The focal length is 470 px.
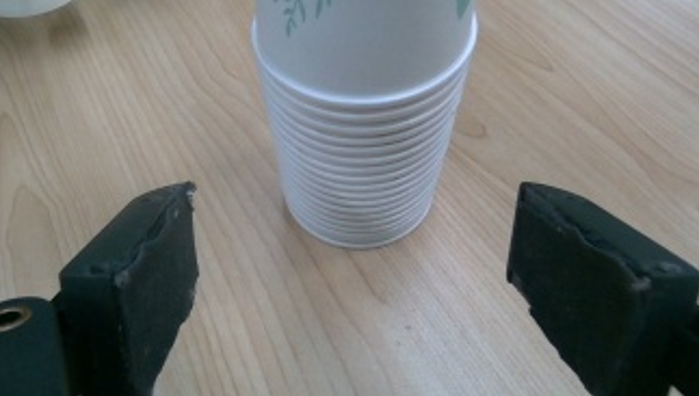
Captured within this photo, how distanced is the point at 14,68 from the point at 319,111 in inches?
9.92

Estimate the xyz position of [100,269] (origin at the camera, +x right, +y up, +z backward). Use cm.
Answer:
(-3.6, -1.0, -6.5)

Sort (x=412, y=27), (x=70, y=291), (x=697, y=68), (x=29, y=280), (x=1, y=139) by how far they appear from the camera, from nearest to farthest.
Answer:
(x=70, y=291), (x=412, y=27), (x=29, y=280), (x=1, y=139), (x=697, y=68)

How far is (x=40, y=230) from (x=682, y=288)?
24.8 centimetres

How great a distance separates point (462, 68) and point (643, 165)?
14.6 centimetres

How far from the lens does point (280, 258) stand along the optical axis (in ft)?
0.695

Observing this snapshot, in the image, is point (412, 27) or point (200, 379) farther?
point (200, 379)

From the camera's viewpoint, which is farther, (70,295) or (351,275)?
(351,275)

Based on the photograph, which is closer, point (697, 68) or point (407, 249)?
point (407, 249)

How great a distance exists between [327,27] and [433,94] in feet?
0.134

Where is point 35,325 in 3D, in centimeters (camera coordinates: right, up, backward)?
(-4.3, -1.8, -6.2)

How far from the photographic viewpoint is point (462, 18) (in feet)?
0.419

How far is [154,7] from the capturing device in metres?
0.307

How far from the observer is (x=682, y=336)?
0.231ft

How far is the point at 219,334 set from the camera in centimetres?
19.3

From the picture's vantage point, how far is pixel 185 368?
18.6cm

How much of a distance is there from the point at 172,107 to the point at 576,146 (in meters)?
0.217

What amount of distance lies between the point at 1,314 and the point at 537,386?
17.9 centimetres

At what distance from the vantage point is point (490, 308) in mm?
200

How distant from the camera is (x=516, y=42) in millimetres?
285

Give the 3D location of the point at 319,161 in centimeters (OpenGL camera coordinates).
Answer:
(-1.1, 1.3, -16.2)

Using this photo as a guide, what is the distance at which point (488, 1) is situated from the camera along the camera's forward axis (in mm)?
306

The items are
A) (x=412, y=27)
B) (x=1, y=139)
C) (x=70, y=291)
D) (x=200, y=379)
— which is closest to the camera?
(x=70, y=291)
